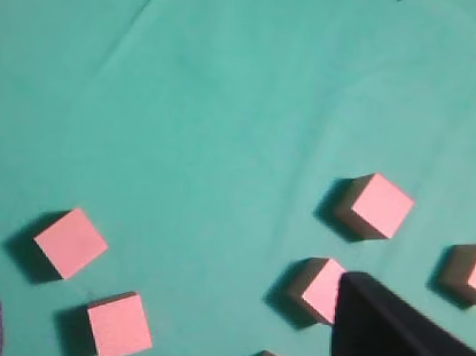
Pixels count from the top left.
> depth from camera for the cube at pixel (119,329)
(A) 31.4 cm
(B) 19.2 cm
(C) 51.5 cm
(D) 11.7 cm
(A) 31.4 cm
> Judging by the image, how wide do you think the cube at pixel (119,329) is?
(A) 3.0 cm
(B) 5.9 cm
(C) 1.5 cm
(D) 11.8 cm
(A) 3.0 cm
